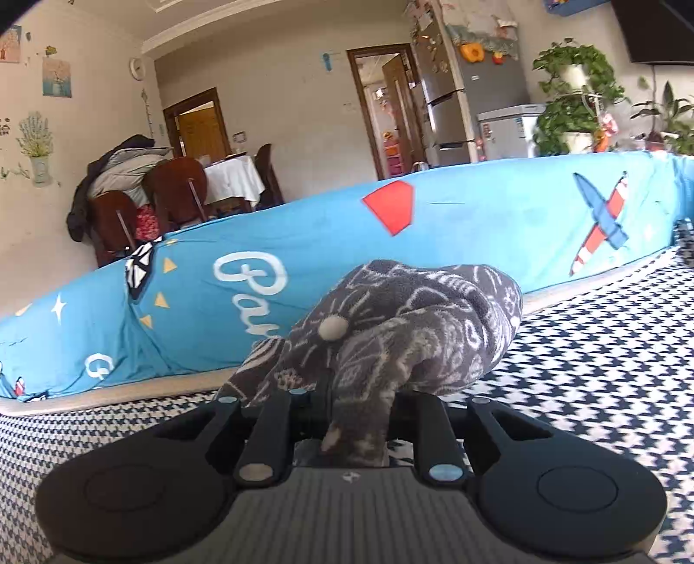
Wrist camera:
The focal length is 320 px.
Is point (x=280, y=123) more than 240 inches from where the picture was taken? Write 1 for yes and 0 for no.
0
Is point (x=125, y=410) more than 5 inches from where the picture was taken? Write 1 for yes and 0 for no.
1
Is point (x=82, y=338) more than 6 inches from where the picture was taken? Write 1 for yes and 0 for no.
1
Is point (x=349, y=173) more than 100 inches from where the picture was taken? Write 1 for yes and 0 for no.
1
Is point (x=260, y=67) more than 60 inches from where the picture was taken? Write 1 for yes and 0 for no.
1
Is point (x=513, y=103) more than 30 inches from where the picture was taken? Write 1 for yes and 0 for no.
1
